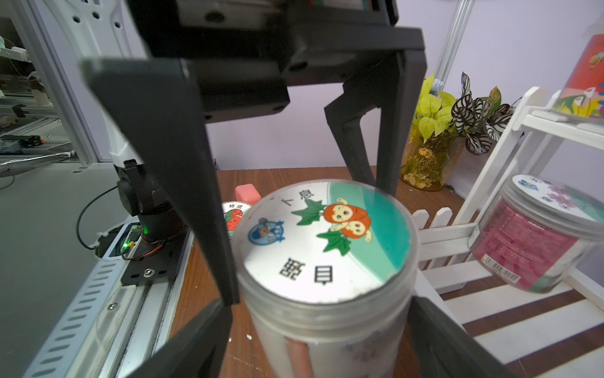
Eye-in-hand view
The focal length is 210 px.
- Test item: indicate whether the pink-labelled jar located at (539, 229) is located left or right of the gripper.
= right
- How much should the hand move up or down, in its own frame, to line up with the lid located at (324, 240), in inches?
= 1.1 up
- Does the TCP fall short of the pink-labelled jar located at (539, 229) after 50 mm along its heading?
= Yep
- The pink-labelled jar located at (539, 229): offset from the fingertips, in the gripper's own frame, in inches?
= 8.0 right, then 1.1 down, then 3.9 forward
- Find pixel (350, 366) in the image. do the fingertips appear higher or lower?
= Higher
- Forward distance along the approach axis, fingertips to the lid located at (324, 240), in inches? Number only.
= 0.5
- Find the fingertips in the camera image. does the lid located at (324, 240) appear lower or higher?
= Higher
